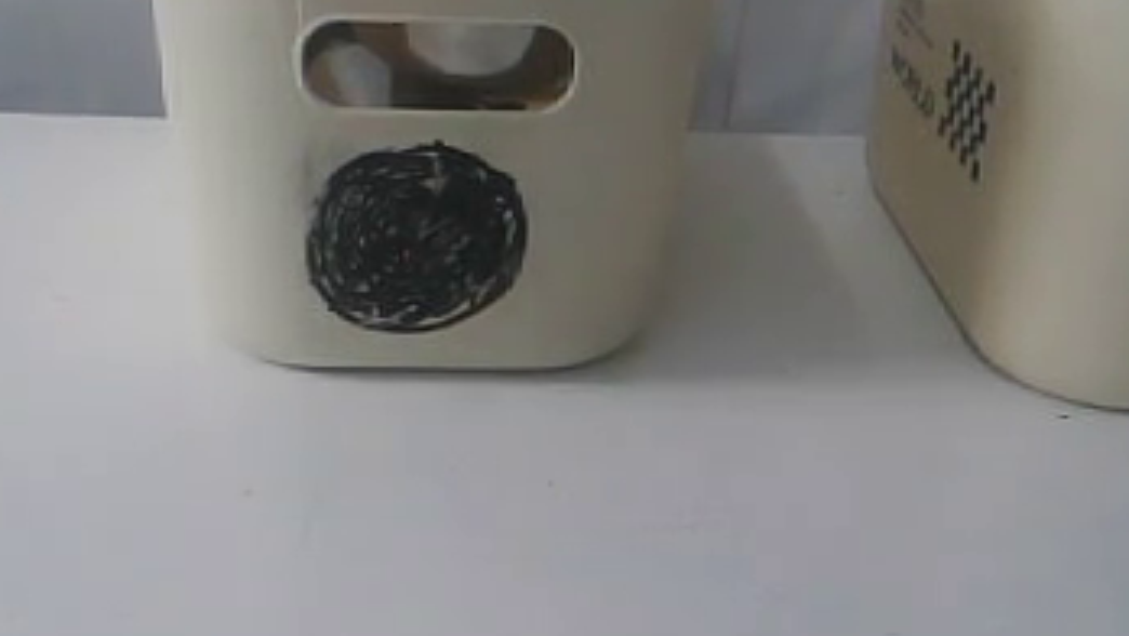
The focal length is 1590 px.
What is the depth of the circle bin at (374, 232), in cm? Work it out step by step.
True size ≈ 15.5 cm
Edge pixels: (167, 85), (692, 85)
Apparent size = 692 - 167 = 525 px
Depth = focal length · true size / apparent size = 1590 · 15.5 / 525 = 46.9 cm
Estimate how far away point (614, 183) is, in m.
0.480
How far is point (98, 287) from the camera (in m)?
0.565
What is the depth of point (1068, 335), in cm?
50.3
